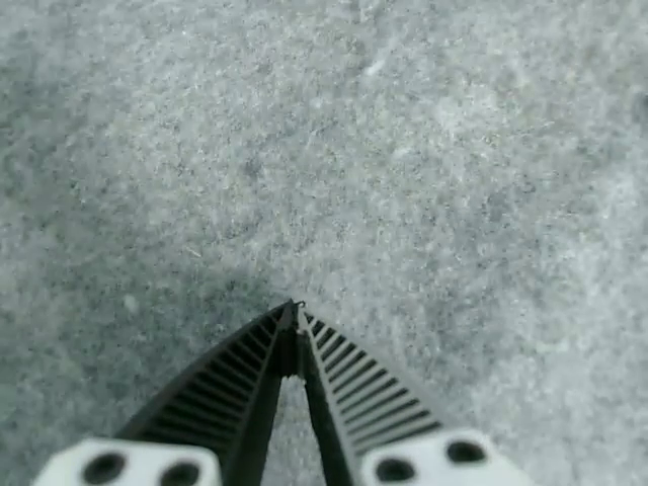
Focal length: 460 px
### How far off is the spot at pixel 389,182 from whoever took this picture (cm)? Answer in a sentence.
That's 14 cm.

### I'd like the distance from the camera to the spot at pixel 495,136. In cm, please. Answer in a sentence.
Its depth is about 14 cm.

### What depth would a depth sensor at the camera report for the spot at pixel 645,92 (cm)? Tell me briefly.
Maybe 14 cm.

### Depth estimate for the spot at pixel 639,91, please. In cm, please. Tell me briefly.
14 cm or so.

